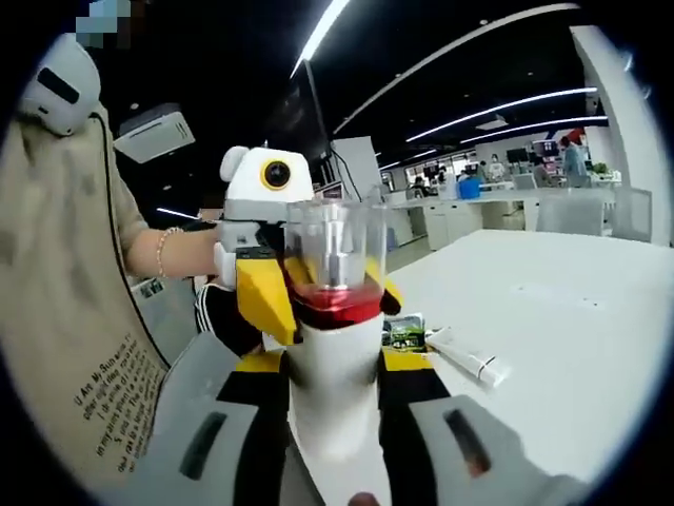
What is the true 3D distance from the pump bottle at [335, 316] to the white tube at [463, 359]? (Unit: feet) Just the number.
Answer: 1.1
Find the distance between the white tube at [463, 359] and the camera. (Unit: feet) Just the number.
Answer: 0.9
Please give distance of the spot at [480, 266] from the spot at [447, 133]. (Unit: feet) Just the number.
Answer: 18.8
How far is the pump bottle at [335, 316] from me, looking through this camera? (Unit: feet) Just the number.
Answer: 0.3
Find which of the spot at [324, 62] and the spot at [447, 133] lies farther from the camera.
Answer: spot at [447, 133]
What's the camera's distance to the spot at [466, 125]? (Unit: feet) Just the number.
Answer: 14.3
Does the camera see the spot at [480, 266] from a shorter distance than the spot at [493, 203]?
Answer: yes
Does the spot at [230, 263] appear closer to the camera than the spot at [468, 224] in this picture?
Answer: yes
